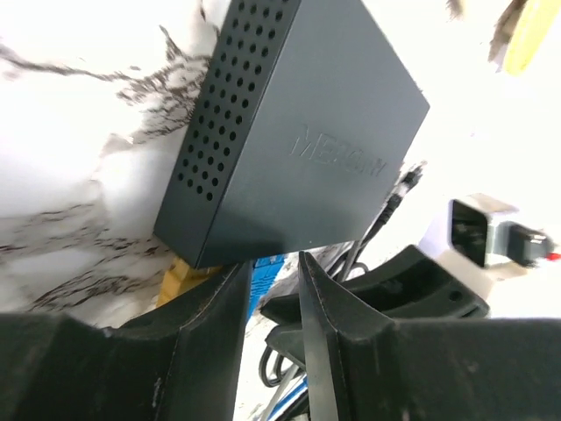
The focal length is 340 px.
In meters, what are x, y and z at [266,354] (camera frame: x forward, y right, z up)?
(0.272, -0.013, -0.111)

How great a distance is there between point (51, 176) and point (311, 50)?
3.14 inches

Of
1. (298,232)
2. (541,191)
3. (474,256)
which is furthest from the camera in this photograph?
(541,191)

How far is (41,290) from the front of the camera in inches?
3.91

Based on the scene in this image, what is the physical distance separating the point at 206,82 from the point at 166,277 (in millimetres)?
68

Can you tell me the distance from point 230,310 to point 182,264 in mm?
27

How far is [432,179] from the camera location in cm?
46.1

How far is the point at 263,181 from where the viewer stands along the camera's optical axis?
0.116 m

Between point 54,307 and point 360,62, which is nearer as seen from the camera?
point 54,307

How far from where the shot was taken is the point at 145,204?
0.114m

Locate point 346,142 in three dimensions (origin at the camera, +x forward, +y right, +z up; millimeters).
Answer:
(148, 28, 31)

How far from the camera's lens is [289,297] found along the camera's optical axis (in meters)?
0.226

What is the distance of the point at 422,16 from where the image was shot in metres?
0.206

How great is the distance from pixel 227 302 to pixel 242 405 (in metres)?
0.242

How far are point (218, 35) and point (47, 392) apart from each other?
0.102 meters

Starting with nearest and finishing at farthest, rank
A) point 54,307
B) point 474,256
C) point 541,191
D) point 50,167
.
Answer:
point 50,167 → point 54,307 → point 474,256 → point 541,191

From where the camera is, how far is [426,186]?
453mm

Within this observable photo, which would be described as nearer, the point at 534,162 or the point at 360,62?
the point at 360,62

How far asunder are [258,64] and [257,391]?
0.961 ft

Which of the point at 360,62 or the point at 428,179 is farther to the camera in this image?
the point at 428,179

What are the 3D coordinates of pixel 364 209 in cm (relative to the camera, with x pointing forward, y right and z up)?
(20.8, 4.9, 0.3)

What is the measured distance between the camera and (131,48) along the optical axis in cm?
8.7

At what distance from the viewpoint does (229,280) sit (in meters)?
0.108
